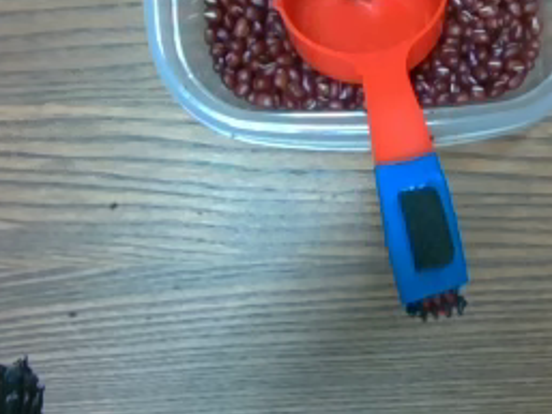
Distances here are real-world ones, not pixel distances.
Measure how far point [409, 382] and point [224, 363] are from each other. Approximately 8 cm
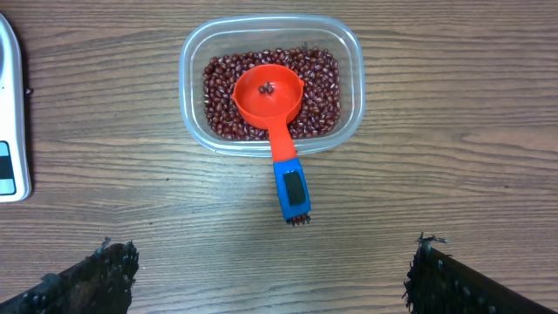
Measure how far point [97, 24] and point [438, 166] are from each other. Approximately 41 cm
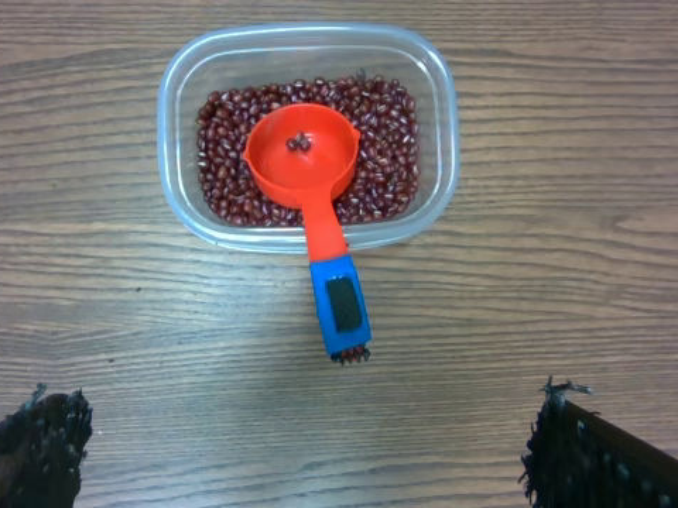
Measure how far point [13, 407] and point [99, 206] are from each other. Approximately 15 cm
